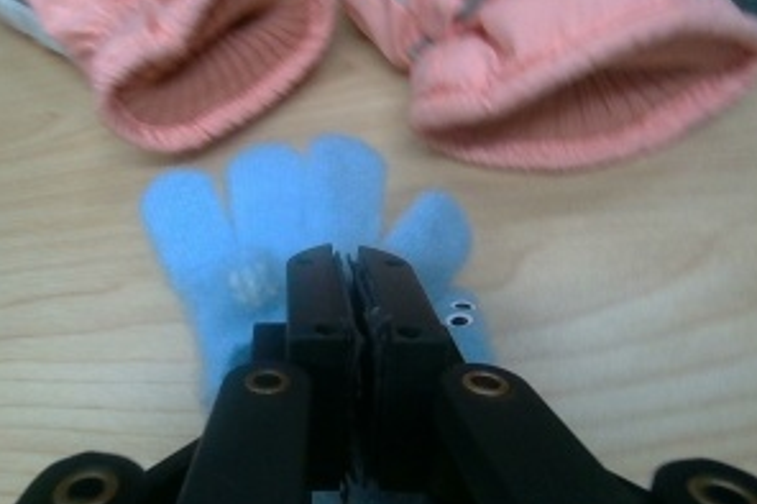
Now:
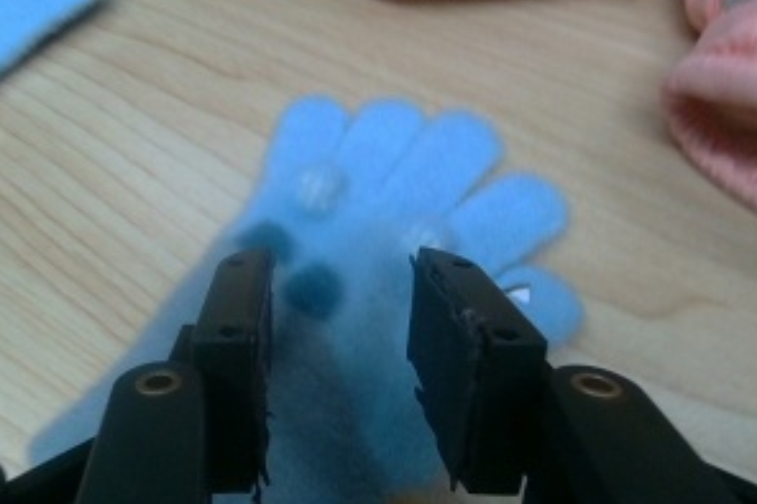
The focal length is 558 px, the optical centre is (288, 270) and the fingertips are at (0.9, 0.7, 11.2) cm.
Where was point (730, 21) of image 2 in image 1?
[421, 72]
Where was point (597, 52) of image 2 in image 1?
[354, 117]
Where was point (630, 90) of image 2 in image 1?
[391, 132]
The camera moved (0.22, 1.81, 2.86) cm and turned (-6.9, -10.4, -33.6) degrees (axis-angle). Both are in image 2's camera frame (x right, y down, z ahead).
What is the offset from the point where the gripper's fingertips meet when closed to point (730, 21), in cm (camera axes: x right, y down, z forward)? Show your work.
Match in image 1: (421, 72)
Lens distortion: small
With the camera's turn undone = (421, 72) rotated by (6.9, 10.4, 33.6) degrees = (659, 131)
Shift in y = 131 − 21 = 110 px
Pixels from centre = 131 − 270 = -139 px
Depth = (focal length × move down − pixels from centre × move ahead) / shift = (558 × 1.81 − (-139) × 2.86) / 110 = (1009.98 − (-397.54)) / 110 = 1407.52 / 110 = 12.8 cm
Right of the camera ≈ 10.3 cm
Down from the camera ≈ -5.8 cm
From the fingertips = (right, down, depth) − fingertips = (10.3, -5.8, 12.8) − (0.9, 0.7, 11.2) = (9.4, -6.5, 1.6) cm
Between the fingers? no
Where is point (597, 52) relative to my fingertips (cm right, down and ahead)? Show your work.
Match in image 1: (354, 117)
Lens distortion: small
With the camera's turn undone = (354, 117) rotated by (6.9, 10.4, 33.6) degrees = (561, 135)
Shift in y = 135 − 52 = 83 px
Pixels from centre = 135 − 270 = -135 px
Depth = (focal length × move down − pixels from centre × move ahead) / shift = (558 × 1.81 − (-135) × 2.86) / 83 = (1009.98 − (-386.1)) / 83 = 1396.08 / 83 = 16.8 cm
Right of the camera ≈ 9.4 cm
Down from the camera ≈ -6.7 cm
From the fingertips = (right, down, depth) − fingertips = (9.4, -6.7, 16.8) − (0.9, 0.7, 11.2) = (8.5, -7.4, 5.6) cm
Between the fingers? no
